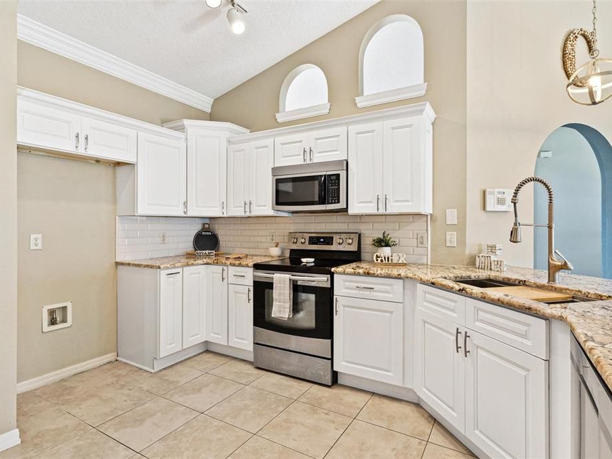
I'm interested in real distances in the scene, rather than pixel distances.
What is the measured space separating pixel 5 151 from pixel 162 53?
1.79 meters

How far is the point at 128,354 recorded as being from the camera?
326 cm

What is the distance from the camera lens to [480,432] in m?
1.83

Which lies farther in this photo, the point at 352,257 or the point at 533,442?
the point at 352,257

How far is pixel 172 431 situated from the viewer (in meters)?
2.19

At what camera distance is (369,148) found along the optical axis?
295cm

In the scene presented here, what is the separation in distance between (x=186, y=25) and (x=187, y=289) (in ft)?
7.71

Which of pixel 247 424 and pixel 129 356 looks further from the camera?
pixel 129 356

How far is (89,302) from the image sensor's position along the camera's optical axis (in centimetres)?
316

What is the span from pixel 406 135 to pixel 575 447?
2.19 m

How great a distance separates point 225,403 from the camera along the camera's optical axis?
8.30ft

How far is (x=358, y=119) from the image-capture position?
2.99 meters

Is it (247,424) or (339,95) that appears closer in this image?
(247,424)

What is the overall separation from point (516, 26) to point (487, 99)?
0.60 meters

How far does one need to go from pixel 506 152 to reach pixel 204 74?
3.08 m

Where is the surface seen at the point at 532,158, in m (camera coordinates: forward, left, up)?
(2.80, -1.83, 0.57)

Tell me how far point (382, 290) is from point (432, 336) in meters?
0.47

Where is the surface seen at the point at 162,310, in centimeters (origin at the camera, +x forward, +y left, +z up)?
(307, 126, -71)

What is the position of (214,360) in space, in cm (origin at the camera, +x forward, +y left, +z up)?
(334, 88, -125)

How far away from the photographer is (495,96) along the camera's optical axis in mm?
2860

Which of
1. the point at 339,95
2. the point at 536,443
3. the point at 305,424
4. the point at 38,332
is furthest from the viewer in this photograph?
the point at 339,95

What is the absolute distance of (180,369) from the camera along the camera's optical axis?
3.14m

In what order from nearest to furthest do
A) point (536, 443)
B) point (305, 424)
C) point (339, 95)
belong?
point (536, 443)
point (305, 424)
point (339, 95)
